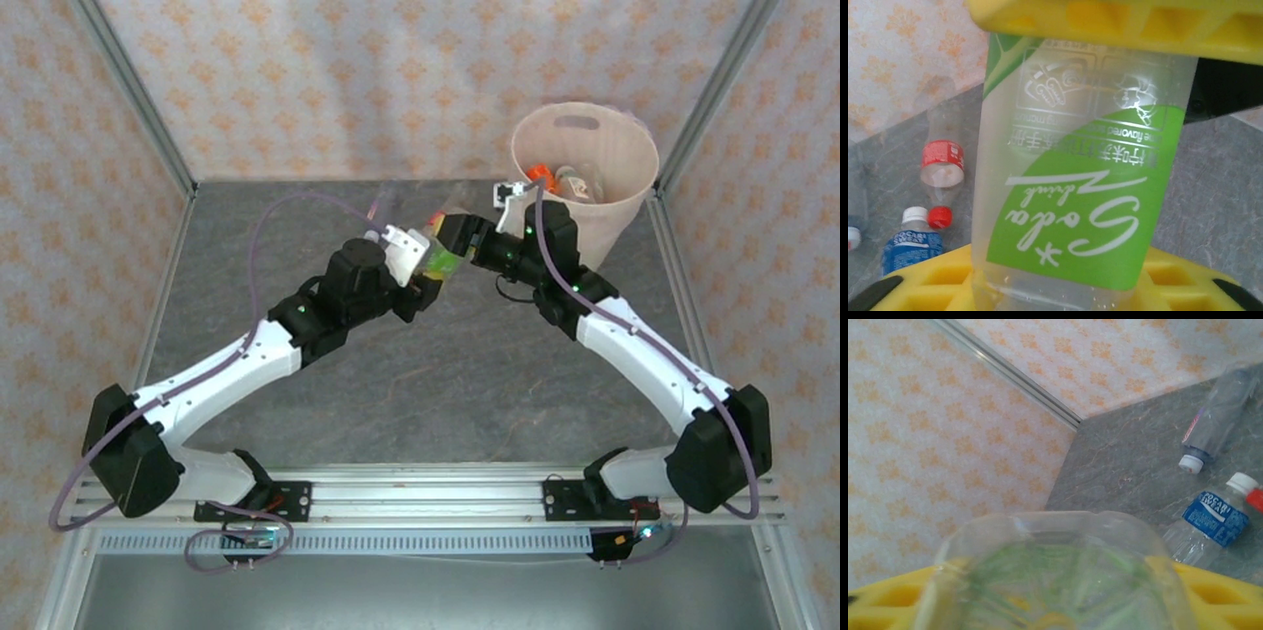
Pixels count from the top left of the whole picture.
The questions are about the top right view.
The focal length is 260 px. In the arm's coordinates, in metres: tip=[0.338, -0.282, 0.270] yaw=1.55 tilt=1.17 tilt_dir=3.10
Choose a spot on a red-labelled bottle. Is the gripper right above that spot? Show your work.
Red-labelled bottle: pixel (942, 163)
Spot straight below the gripper: (1055, 250)
Gap right in the picture ≈ -0.156 m
Gap up in the picture ≈ 0.198 m
Picture right, in the arm's axes = (cos(yaw), sin(yaw)) = (cos(1.55), sin(1.55)) = (0.021, 1.000)
Picture up, in the arm's axes = (-sin(yaw), cos(yaw)) = (-1.000, 0.021)
Move = gap right × picture right + gap up × picture up = -0.156 × (0.021, 1.000) + 0.198 × (-1.000, 0.021) = (-0.201, -0.152) m
Goal = tip + move = (0.338, -0.282) + (-0.201, -0.152) = (0.137, -0.434) m
Length of the move = √((-0.201)² + (-0.152)²) = 0.252 m
Lined up (within 0.02 m)? 0.252 ≥ 0.02, so no
